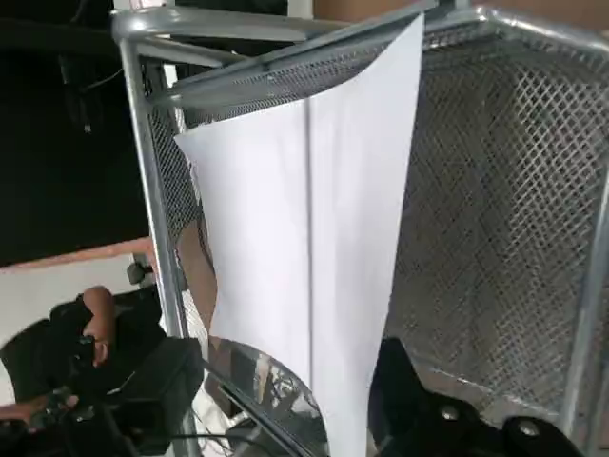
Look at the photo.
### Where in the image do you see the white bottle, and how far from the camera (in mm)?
Can't see any white bottle

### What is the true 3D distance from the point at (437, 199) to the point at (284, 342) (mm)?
Roughly 186 millimeters

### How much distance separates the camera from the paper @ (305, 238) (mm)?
Roughly 262 millimeters

